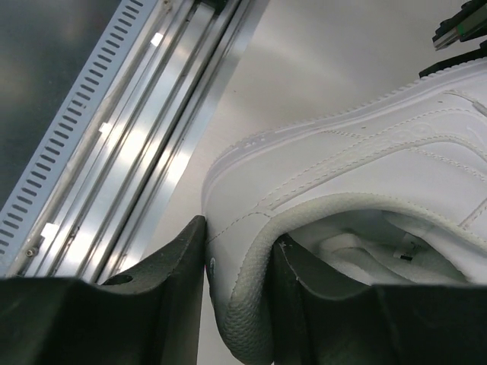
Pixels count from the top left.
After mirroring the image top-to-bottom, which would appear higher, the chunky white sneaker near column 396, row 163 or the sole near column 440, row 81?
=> the chunky white sneaker
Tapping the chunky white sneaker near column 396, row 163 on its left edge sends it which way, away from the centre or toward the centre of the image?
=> away from the centre
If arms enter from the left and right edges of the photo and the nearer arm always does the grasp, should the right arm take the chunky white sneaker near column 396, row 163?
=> yes
